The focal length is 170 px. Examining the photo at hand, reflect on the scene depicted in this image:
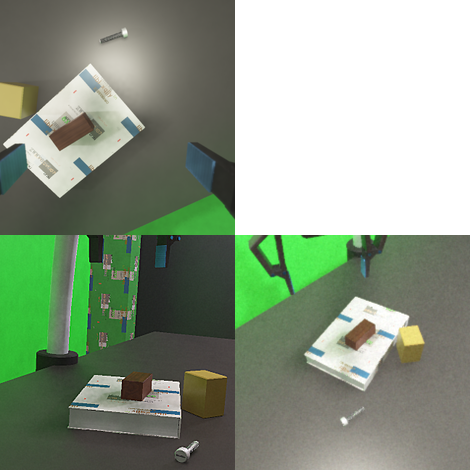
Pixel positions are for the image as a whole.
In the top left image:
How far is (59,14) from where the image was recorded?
0.920ft

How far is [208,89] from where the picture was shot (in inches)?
12.59

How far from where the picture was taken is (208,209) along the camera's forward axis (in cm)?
63.1

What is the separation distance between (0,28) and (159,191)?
418mm

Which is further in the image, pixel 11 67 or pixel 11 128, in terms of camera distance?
pixel 11 128

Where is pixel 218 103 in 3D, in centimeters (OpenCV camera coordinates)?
(18.5, -2.6, 32.6)

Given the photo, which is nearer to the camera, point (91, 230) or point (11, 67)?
point (11, 67)

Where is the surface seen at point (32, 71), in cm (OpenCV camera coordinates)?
(-14.8, -8.0, 29.5)

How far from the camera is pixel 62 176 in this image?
308 millimetres

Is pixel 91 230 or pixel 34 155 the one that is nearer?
pixel 34 155

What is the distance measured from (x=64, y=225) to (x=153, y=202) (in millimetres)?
194

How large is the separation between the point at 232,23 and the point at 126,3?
182mm

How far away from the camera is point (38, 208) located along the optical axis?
13.69 inches

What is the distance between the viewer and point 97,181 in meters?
0.34

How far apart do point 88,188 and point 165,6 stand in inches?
14.16

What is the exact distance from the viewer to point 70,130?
265mm

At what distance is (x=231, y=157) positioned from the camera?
350 mm
